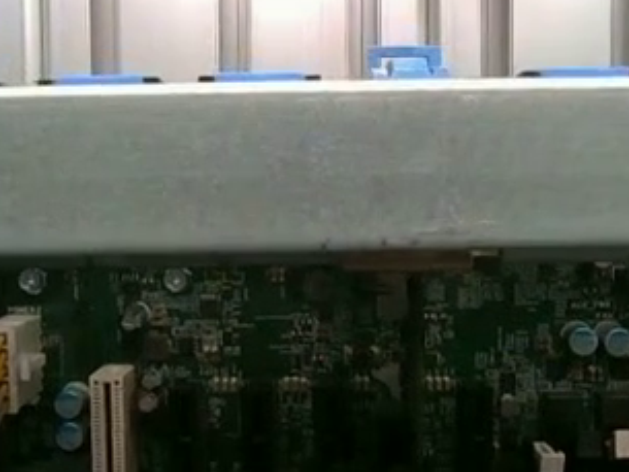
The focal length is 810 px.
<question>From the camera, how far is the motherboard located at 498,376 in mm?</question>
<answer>Looks like 231 mm.</answer>
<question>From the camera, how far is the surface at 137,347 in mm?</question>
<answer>Looks like 234 mm.</answer>
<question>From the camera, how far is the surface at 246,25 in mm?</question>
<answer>Looks like 247 mm.</answer>
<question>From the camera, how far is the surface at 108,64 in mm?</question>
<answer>Looks like 248 mm.</answer>
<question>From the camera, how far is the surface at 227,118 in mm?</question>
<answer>Looks like 80 mm.</answer>
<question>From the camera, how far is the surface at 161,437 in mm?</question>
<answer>Looks like 234 mm.</answer>
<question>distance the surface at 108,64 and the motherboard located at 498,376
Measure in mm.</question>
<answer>Around 149 mm.</answer>
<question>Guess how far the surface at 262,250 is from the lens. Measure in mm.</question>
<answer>Roughly 81 mm from the viewpoint.</answer>
